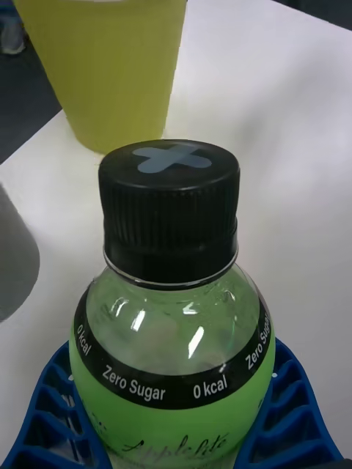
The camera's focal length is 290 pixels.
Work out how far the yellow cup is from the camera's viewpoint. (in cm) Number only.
30.3

